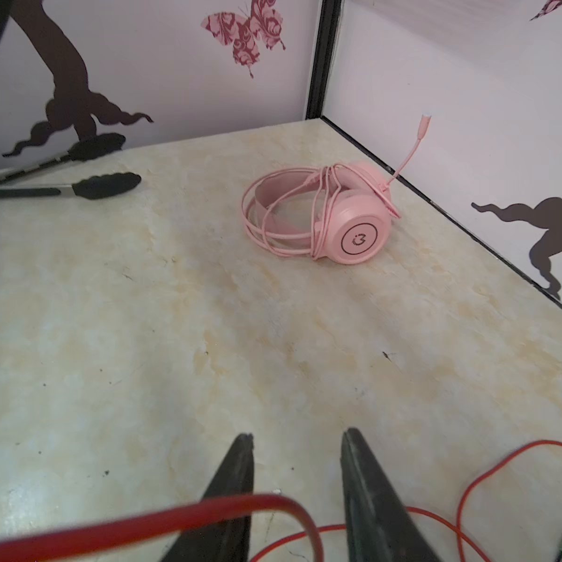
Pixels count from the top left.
Where does the pink headphones located at (348, 235) sit laterally compared with the fingertips?

right 7.3 centimetres

Robot, how far forward along the gripper's axis is the pink headphones located at (348, 235) from your fingertips?

roughly 32.4 centimetres

